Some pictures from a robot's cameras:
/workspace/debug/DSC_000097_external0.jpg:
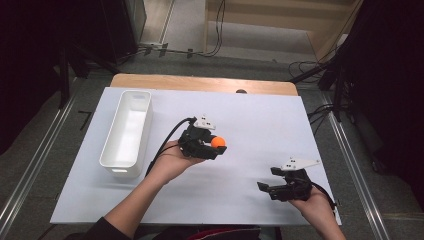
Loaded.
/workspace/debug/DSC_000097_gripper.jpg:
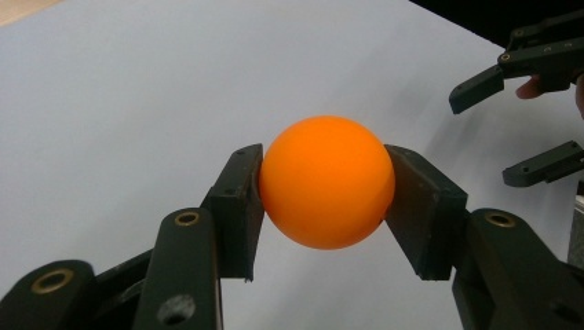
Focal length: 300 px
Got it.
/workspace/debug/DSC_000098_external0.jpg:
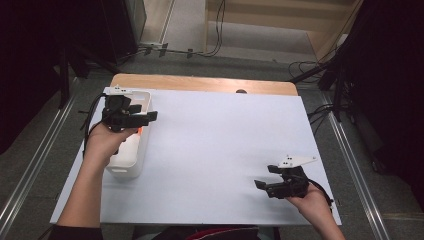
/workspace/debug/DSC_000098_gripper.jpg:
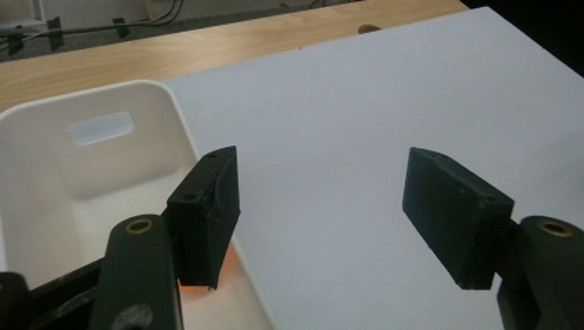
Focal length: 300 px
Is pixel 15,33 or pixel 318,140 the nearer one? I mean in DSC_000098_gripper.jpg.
pixel 318,140

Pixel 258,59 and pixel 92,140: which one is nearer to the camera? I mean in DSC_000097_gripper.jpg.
pixel 92,140

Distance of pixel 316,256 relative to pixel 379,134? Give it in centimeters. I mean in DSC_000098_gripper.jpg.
16.2

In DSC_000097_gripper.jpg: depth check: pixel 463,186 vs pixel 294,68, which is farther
pixel 294,68

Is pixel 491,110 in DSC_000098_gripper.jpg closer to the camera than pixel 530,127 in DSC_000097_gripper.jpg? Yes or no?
No

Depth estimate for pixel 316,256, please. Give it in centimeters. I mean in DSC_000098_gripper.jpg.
25.4

